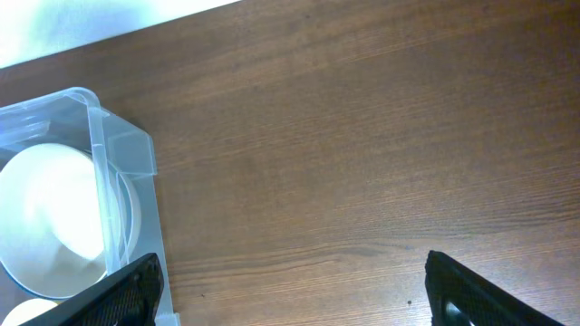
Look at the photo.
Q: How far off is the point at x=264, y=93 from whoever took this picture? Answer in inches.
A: 17.4 in
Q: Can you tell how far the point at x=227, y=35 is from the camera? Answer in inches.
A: 18.3 in
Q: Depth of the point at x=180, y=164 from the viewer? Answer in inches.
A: 17.6 in
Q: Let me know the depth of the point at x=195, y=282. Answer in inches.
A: 16.5 in
